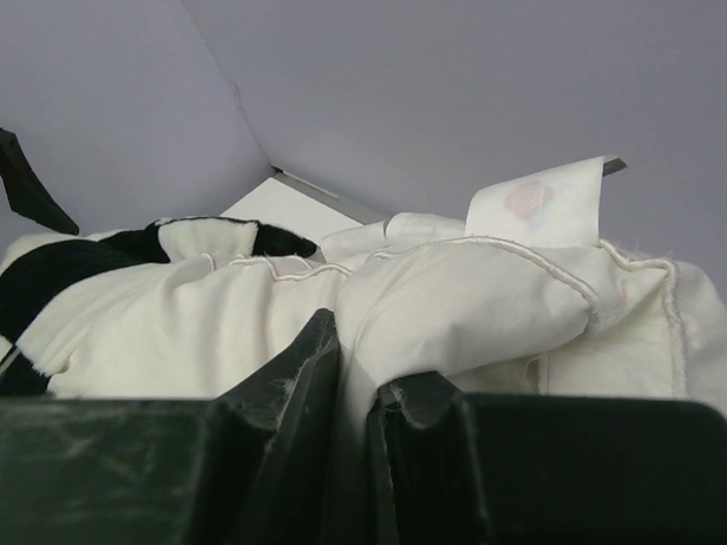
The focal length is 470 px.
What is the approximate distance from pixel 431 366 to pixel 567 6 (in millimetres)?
312

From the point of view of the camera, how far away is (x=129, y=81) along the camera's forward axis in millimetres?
698

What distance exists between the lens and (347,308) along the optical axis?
118 mm

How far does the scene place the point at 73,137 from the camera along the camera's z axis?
0.680 m

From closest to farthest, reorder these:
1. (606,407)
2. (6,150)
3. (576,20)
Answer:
(606,407)
(576,20)
(6,150)

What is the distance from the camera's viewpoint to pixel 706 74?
27.4 cm

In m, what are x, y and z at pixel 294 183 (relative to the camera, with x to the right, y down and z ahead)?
(-0.125, -0.162, 0.838)

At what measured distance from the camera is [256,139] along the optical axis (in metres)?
0.879

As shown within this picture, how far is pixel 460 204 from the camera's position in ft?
1.781

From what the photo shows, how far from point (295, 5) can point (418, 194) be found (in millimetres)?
262

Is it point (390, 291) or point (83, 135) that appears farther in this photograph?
point (83, 135)

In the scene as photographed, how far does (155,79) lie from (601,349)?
78.3 centimetres

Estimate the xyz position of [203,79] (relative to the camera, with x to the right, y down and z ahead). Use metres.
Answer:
(-0.269, -0.325, 0.769)

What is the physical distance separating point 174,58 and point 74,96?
0.159 m

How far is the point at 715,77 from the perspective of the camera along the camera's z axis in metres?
0.271

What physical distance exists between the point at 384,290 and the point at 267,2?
0.557m

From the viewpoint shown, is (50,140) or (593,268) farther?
(50,140)

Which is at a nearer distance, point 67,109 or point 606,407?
point 606,407

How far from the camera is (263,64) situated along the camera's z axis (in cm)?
65.7

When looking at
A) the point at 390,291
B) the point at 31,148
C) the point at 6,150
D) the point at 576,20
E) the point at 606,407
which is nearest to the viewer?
the point at 606,407

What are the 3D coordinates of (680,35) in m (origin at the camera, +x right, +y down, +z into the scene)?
(0.187, -0.139, 0.269)

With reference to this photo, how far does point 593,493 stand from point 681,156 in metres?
0.364

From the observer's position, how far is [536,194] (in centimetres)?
16.0
